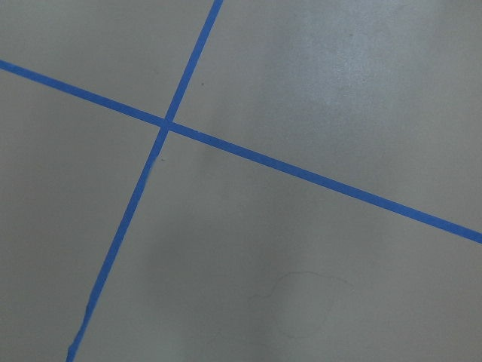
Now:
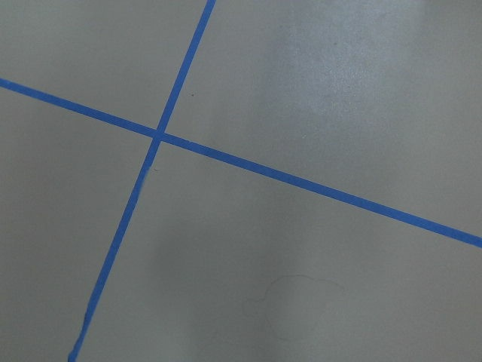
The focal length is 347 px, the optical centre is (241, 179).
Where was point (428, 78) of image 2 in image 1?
[445, 73]
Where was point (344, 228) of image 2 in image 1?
[355, 224]
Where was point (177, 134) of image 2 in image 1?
[185, 124]
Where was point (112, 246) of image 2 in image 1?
[116, 237]
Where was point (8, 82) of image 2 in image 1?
[12, 65]
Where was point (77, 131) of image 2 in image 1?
[82, 118]
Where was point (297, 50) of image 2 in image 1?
[312, 40]
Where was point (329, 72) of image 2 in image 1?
[344, 64]
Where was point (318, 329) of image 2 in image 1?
[325, 327]
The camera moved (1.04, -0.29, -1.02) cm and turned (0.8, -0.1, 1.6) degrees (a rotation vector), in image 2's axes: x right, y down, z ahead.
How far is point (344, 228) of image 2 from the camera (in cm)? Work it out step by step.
Same point in image 1: (355, 224)
Lens distortion: small
Without the rotation = (355, 224) rotated by (-0.8, 0.1, -1.6) degrees = (357, 226)
Disparity in x = 357 - 344 = 13 px
Pixels from centre = 357 - 241 = 116 px
Depth = (focal length * move right - pixels from centre * move ahead) / disparity = (347 * 1.04 - 116 * (-1.02)) / 13 = (360.88 - (-118.32)) / 13 = 479.2 / 13 = 36.9 cm
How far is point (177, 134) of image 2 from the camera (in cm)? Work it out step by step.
Same point in image 1: (185, 124)
Lens distortion: small
Without the rotation = (185, 124) rotated by (-0.8, 0.1, -1.6) degrees = (184, 131)
Disparity in x = 184 - 177 = 7 px, too small to triangulate
Estimated depth: about 39.9 cm
